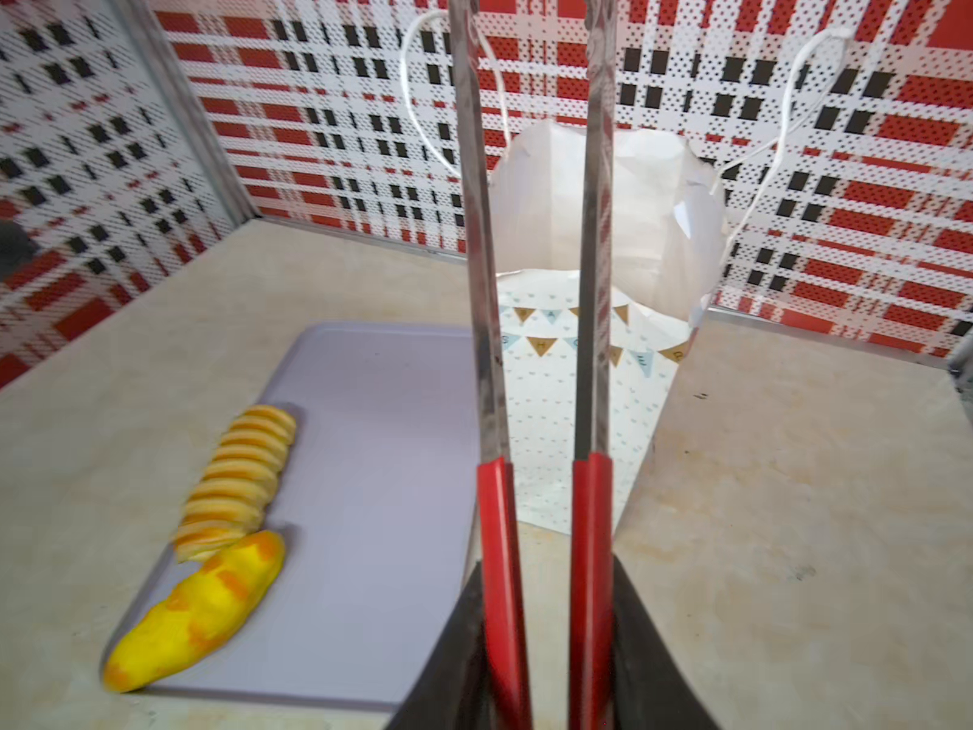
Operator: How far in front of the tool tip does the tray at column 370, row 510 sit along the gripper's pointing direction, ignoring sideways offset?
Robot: The tray at column 370, row 510: 22.9 cm.
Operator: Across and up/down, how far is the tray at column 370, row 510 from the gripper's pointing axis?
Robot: You'd move 16.6 cm left and 21.3 cm down.
